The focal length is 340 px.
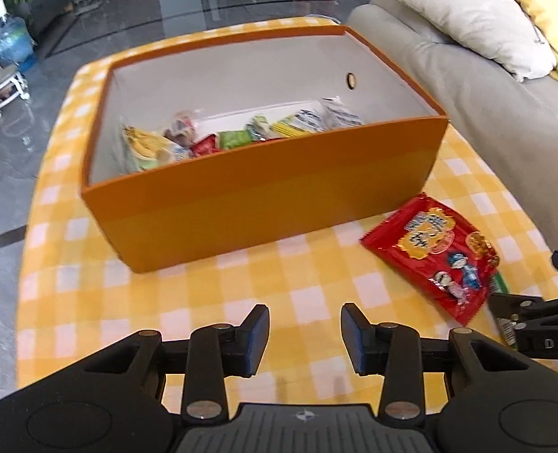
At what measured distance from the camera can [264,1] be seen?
6.589 feet

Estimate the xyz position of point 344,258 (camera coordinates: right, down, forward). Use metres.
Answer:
(0.059, 0.029, 0.301)

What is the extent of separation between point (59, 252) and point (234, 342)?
0.983ft

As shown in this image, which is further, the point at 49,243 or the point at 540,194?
the point at 540,194

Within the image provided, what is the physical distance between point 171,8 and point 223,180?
8.230 ft

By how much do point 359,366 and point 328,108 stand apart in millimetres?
330

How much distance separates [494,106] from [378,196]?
42.2 cm

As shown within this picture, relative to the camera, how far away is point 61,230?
0.322 metres

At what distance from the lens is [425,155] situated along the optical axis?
278 mm

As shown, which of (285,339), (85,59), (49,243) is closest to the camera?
(285,339)

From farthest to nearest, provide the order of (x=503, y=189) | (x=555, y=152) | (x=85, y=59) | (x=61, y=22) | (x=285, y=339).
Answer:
(x=61, y=22)
(x=85, y=59)
(x=555, y=152)
(x=503, y=189)
(x=285, y=339)

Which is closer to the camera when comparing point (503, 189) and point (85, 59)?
point (503, 189)

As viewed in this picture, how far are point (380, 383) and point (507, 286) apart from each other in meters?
0.164

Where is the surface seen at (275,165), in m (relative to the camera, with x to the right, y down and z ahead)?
(-0.003, -0.043, 0.237)

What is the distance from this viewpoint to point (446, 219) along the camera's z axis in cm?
29.4

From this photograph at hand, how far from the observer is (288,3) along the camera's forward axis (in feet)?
6.461

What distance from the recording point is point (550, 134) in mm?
441

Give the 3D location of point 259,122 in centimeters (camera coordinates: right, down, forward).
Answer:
(-2.3, -11.7, 37.0)

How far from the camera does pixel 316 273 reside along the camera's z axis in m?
0.293

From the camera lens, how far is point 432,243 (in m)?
0.281

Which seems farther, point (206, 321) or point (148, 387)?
point (206, 321)

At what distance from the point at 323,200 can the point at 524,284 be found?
8.94 inches

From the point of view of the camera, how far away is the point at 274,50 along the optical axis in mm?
374
